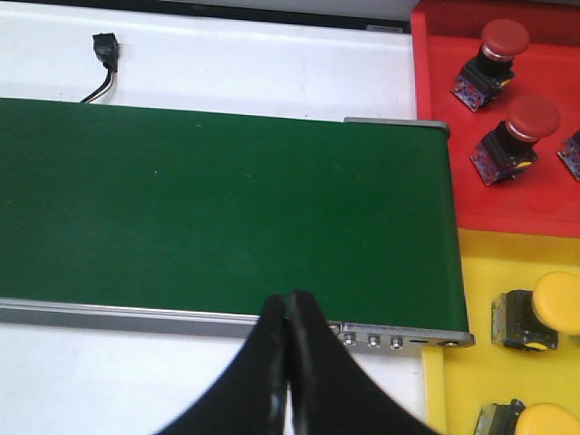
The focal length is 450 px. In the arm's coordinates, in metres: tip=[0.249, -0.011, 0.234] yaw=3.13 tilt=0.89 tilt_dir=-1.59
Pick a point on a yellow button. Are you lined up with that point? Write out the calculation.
Yellow button: at (556, 290)
Where the gripper would land, going straight down: (298, 404)
Gap right in the image ≈ 0.156 m
Gap up in the image ≈ 0.060 m
Image right, in the arm's axes = (cos(yaw), sin(yaw)) = (cos(3.13), sin(3.13)) = (-1.000, 0.012)
Image up, in the arm's axes = (-sin(yaw), cos(yaw)) = (-0.012, -1.000)
Move = gap right * image right + gap up * image up = 0.156 * (-1.000, 0.012) + 0.060 * (-0.012, -1.000) = (-0.157, -0.058) m
Target = tip + move = (0.249, -0.011) + (-0.157, -0.058) = (0.092, -0.069) m
Length of the move = sqrt((-0.157)^2 + (-0.058)^2) = 0.167 m
Lined up (within 0.02 m)? 0.167 >= 0.02, so no
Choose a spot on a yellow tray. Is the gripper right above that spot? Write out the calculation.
Yellow tray: at (484, 373)
Where the gripper would land, going straight down: (298, 404)
Gap right in the image ≈ 0.133 m
Gap up in the image ≈ 0.026 m
Image right, in the arm's axes = (cos(yaw), sin(yaw)) = (cos(3.13), sin(3.13)) = (-1.000, 0.012)
Image up, in the arm's axes = (-sin(yaw), cos(yaw)) = (-0.012, -1.000)
Move = gap right * image right + gap up * image up = 0.133 * (-1.000, 0.012) + 0.026 * (-0.012, -1.000) = (-0.133, -0.024) m
Target = tip + move = (0.249, -0.011) + (-0.133, -0.024) = (0.116, -0.035) m
Length of the move = sqrt((-0.133)^2 + (-0.024)^2) = 0.135 m
Lined up (within 0.02 m)? 0.135 >= 0.02, so no
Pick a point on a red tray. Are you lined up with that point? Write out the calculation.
Red tray: at (538, 203)
Where the gripper would land, going straight down: (298, 404)
Gap right in the image ≈ 0.207 m
Gap up in the image ≈ 0.160 m
Image right, in the arm's axes = (cos(yaw), sin(yaw)) = (cos(3.13), sin(3.13)) = (-1.000, 0.012)
Image up, in the arm's axes = (-sin(yaw), cos(yaw)) = (-0.012, -1.000)
Move = gap right * image right + gap up * image up = 0.207 * (-1.000, 0.012) + 0.160 * (-0.012, -1.000) = (-0.209, -0.158) m
Target = tip + move = (0.249, -0.011) + (-0.209, -0.158) = (0.040, -0.169) m
Length of the move = sqrt((-0.209)^2 + (-0.158)^2) = 0.262 m
Lined up (within 0.02 m)? 0.262 >= 0.02, so no
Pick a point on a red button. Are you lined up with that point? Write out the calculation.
Red button: at (504, 36)
Where the gripper would land, going straight down: (298, 404)
Gap right in the image ≈ 0.173 m
Gap up in the image ≈ 0.268 m
Image right, in the arm's axes = (cos(yaw), sin(yaw)) = (cos(3.13), sin(3.13)) = (-1.000, 0.012)
Image up, in the arm's axes = (-sin(yaw), cos(yaw)) = (-0.012, -1.000)
Move = gap right * image right + gap up * image up = 0.173 * (-1.000, 0.012) + 0.268 * (-0.012, -1.000) = (-0.176, -0.266) m
Target = tip + move = (0.249, -0.011) + (-0.176, -0.266) = (0.073, -0.277) m
Length of the move = sqrt((-0.176)^2 + (-0.266)^2) = 0.319 m
Lined up (within 0.02 m)? 0.319 >= 0.02, so no
